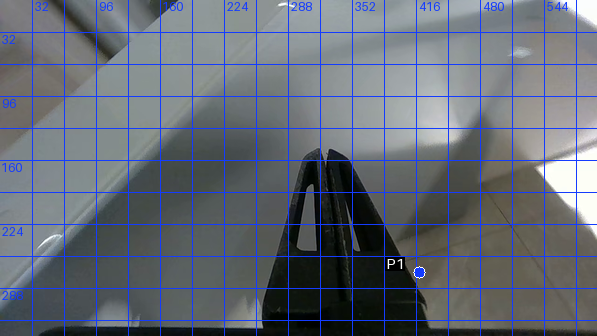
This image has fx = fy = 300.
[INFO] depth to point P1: 104.3 cm.
